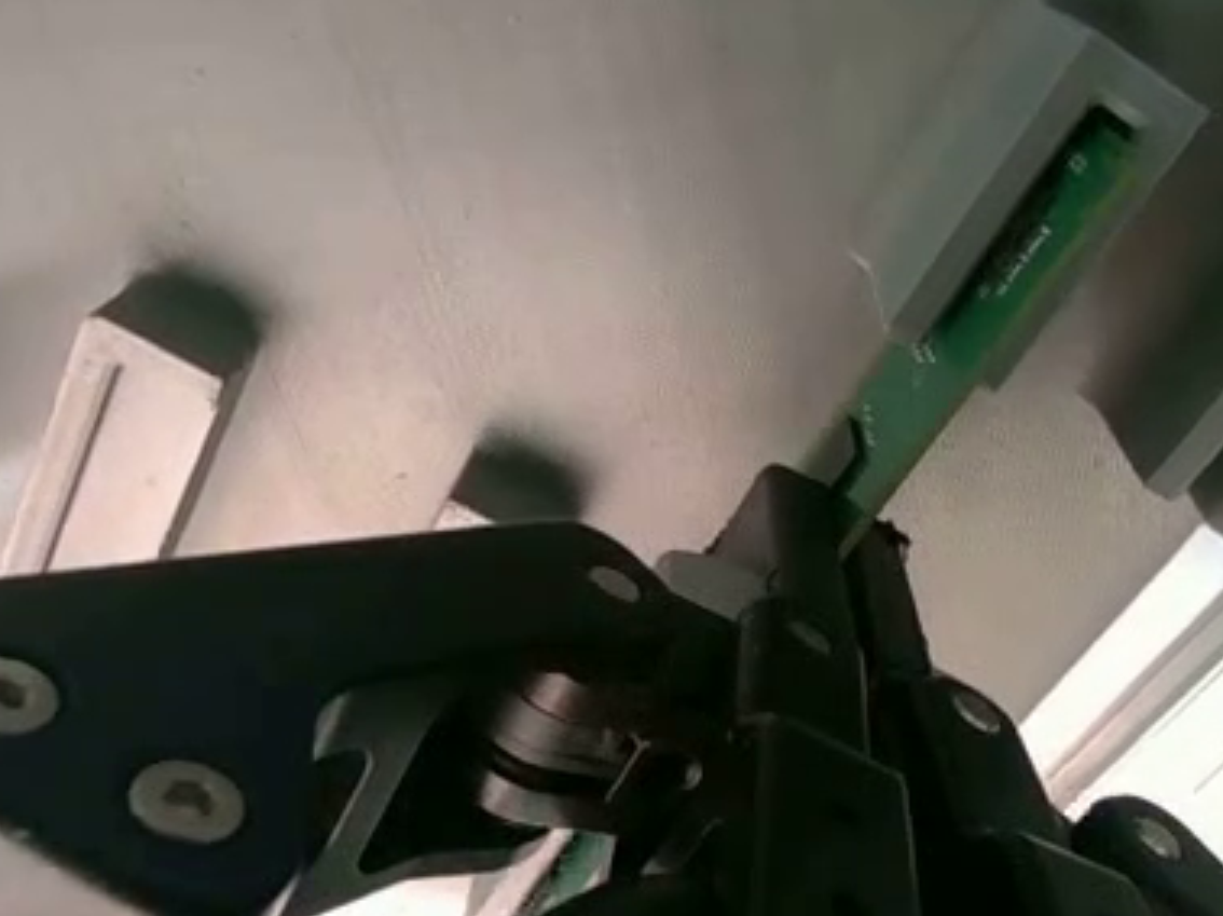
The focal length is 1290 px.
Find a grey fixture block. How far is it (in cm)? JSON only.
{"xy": [1033, 69], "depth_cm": 13.3}
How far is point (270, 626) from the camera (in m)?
0.092
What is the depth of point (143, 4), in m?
0.142
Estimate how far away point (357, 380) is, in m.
0.165
